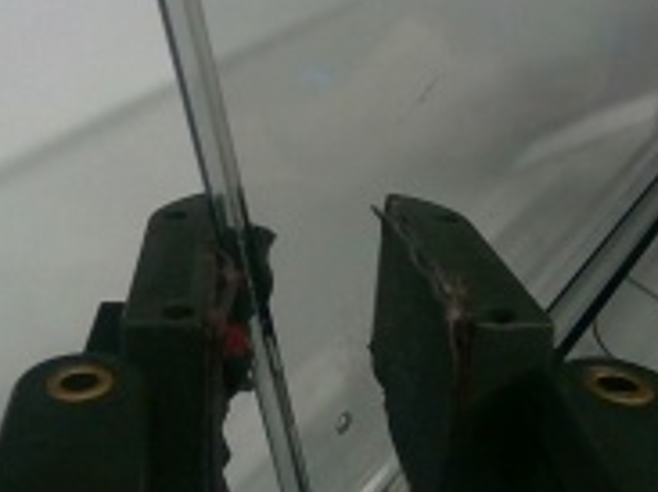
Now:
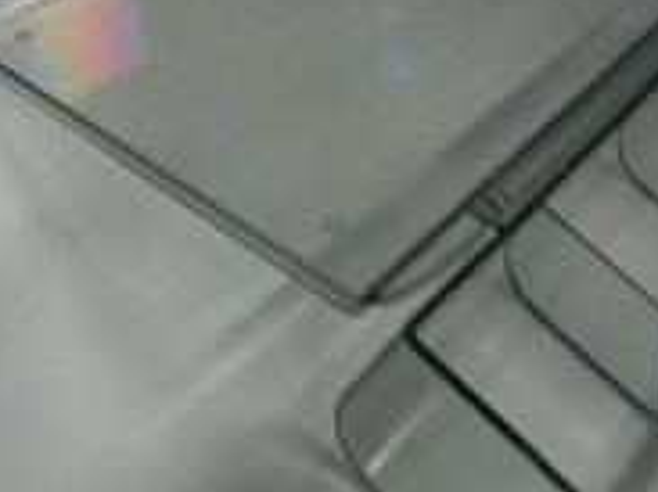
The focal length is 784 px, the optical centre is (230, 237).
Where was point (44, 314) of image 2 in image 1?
out of view
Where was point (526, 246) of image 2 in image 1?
hidden
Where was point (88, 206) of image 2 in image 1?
hidden
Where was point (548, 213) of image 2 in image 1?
hidden
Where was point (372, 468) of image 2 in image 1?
out of view
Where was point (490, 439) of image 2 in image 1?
out of view
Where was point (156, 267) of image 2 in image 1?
out of view
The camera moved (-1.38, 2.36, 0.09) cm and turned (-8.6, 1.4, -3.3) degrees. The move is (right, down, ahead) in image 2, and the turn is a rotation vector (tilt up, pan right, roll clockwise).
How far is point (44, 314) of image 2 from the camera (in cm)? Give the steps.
In image 1: out of view, so can't triangulate
Depth ≈ 15.0 cm
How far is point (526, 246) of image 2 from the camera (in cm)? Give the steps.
In image 1: hidden, so can't triangulate
Depth ≈ 18.6 cm
